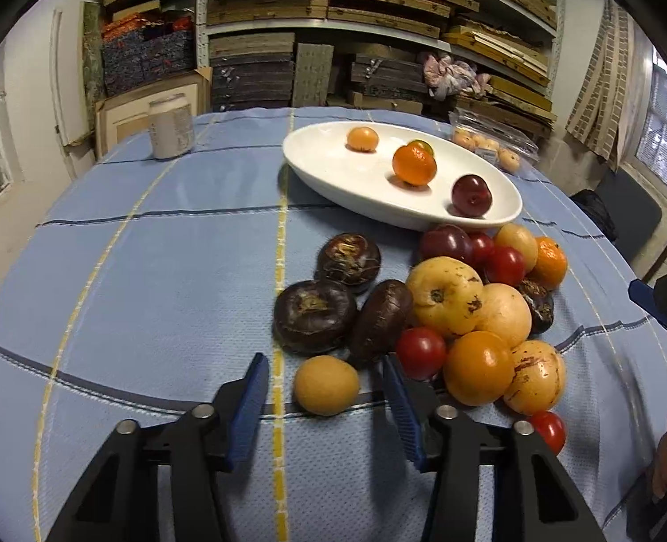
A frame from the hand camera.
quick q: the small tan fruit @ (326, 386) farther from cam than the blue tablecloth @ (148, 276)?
no
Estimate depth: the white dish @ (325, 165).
28cm
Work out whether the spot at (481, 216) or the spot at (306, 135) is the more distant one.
the spot at (306, 135)
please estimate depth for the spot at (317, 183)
20cm
